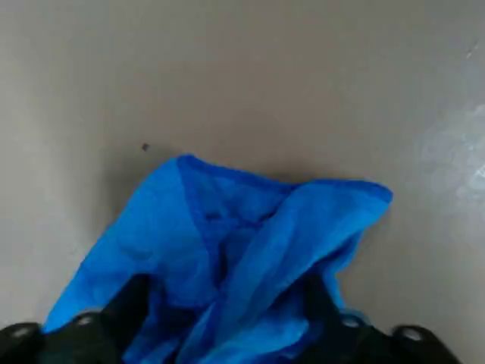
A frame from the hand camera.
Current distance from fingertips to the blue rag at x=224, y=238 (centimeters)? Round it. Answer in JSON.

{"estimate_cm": 3}

